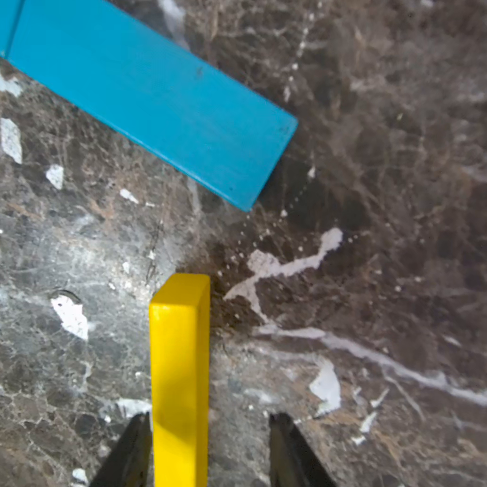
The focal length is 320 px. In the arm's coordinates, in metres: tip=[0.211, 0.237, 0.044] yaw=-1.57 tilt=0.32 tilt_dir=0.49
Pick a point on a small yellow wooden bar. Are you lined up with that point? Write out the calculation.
Small yellow wooden bar: at (179, 360)
Spot straight below the gripper: (223, 368)
Gap right in the picture ≈ -0.010 m
Gap up in the picture ≈ 0.019 m
Picture right, in the arm's axes = (cos(yaw), sin(yaw)) = (cos(-1.57), sin(-1.57)) = (0.001, -1.000)
Picture up, in the arm's axes = (-sin(yaw), cos(yaw)) = (1.000, 0.001)
Move = gap right × picture right + gap up × picture up = -0.010 × (0.001, -1.000) + 0.019 × (1.000, 0.001) = (0.019, 0.010) m
Goal = tip + move = (0.211, 0.237) + (0.019, 0.010) = (0.230, 0.247) m
Length of the move = √(0.019² + 0.010²) = 0.021 m
Lined up (within 0.02 m)? 0.021 ≥ 0.02, so no
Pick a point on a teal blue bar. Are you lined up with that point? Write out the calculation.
Teal blue bar: at (150, 97)
Spot straight below the gripper: (223, 368)
Gap right in the picture ≈ -0.022 m
Gap up in the picture ≈ 0.093 m
Picture right, in the arm's axes = (cos(yaw), sin(yaw)) = (cos(-1.57), sin(-1.57)) = (0.001, -1.000)
Picture up, in the arm's axes = (-sin(yaw), cos(yaw)) = (1.000, 0.001)
Move = gap right × picture right + gap up × picture up = -0.022 × (0.001, -1.000) + 0.093 × (1.000, 0.001) = (0.093, 0.022) m
Goal = tip + move = (0.211, 0.237) + (0.093, 0.022) = (0.304, 0.259) m
Length of the move = √(0.093² + 0.022²) = 0.096 m
Lined up (within 0.02 m)? 0.096 ≥ 0.02, so no
